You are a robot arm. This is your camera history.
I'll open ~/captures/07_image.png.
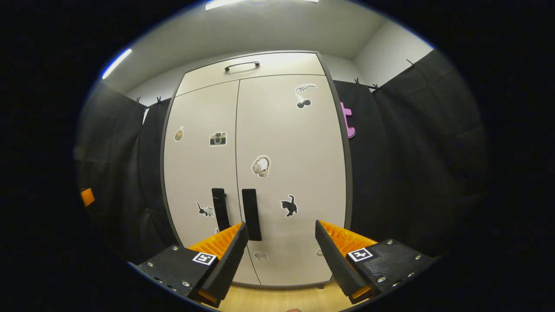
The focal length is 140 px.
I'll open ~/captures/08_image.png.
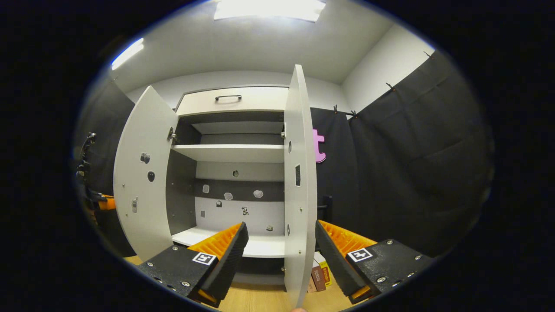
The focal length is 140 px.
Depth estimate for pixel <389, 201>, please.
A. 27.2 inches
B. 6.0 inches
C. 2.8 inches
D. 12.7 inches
A
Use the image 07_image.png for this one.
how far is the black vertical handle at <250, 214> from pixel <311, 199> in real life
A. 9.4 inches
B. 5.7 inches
B
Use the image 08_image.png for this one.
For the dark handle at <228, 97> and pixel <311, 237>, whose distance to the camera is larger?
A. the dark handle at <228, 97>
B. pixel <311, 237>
A
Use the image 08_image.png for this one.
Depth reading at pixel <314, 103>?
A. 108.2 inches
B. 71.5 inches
B
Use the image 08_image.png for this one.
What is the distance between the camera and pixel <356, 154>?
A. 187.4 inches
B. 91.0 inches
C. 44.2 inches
C
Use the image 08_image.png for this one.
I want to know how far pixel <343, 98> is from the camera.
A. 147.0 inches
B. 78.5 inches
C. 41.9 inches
B
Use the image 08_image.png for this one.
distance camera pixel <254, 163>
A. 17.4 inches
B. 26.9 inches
B
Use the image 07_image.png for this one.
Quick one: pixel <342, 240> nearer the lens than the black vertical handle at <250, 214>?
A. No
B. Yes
B
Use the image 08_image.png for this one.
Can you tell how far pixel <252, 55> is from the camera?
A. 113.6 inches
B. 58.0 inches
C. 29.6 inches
B
